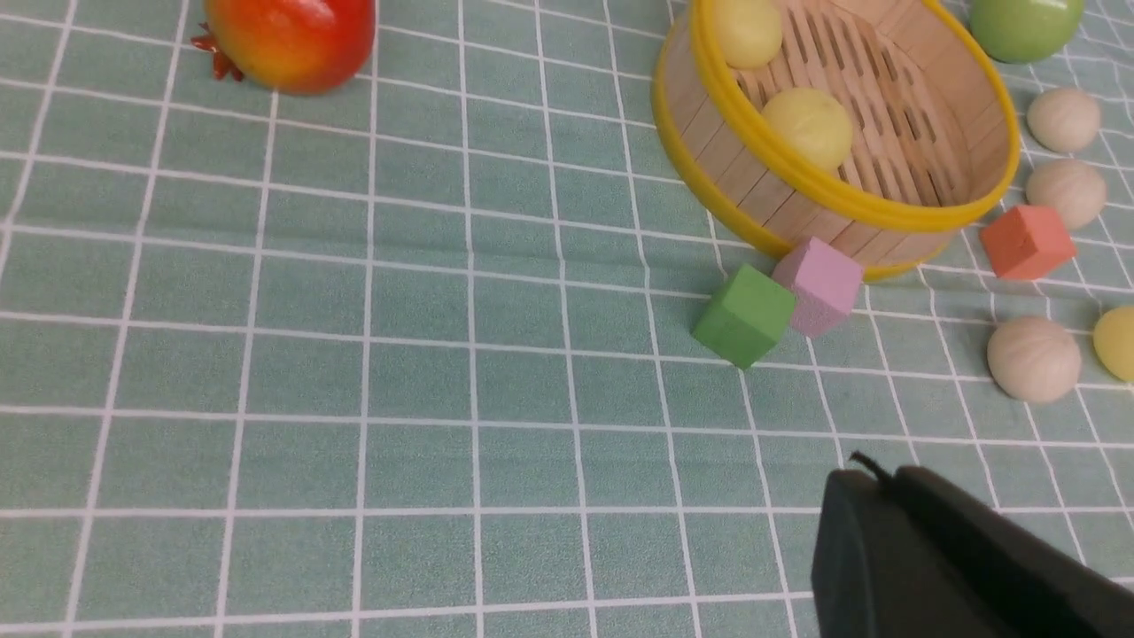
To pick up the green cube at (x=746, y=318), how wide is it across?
40 mm
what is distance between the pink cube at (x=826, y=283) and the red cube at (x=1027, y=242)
182 mm
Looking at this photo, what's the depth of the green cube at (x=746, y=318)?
408 mm
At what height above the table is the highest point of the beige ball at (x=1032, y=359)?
42 mm
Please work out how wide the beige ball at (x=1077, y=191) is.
53 mm
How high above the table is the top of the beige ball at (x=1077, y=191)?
52 mm
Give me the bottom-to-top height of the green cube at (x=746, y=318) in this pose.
37 mm
